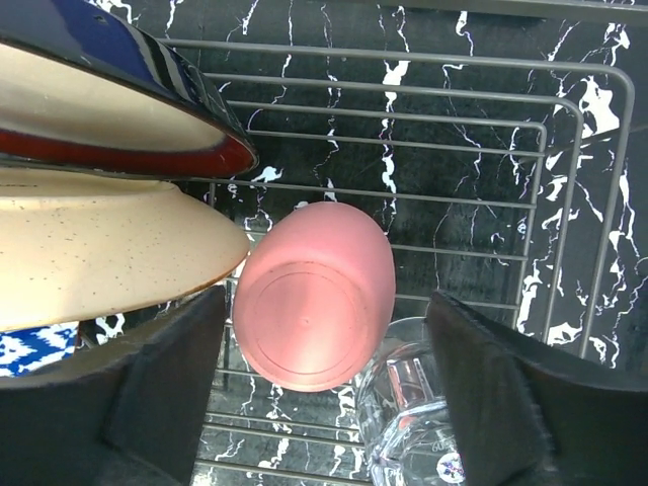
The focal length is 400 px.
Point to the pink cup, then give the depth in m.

column 314, row 294, 0.134 meters

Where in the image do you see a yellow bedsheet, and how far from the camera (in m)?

The camera can't see the yellow bedsheet from here.

